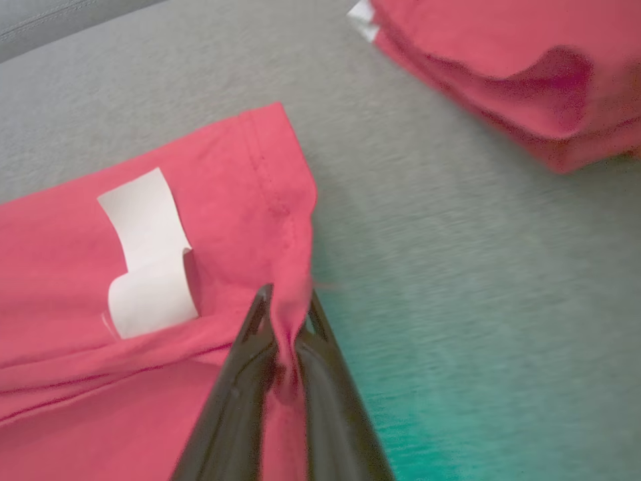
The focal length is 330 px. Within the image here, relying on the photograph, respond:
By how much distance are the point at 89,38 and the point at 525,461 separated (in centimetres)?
31.8

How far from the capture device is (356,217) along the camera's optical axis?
0.399ft

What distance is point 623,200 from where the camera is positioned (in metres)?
0.122

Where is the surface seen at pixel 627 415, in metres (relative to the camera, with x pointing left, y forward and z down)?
(-0.086, 0.094, 0.049)

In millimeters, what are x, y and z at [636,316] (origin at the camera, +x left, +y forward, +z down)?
(-96, 105, 23)

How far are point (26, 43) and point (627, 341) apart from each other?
593 millimetres

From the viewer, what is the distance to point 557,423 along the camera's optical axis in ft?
0.305

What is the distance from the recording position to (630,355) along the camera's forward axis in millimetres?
100

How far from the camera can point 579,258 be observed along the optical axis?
0.113 m

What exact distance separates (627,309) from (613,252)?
19mm

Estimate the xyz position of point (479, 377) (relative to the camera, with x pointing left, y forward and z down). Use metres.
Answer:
(-0.046, 0.097, 0.040)

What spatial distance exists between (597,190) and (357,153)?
84 millimetres

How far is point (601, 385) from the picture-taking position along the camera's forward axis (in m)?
0.097

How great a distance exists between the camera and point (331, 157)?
0.445ft

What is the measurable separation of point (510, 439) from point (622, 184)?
9.7cm

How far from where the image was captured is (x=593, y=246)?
0.114m

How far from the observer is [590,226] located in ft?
0.385

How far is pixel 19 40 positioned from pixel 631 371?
23.69 inches
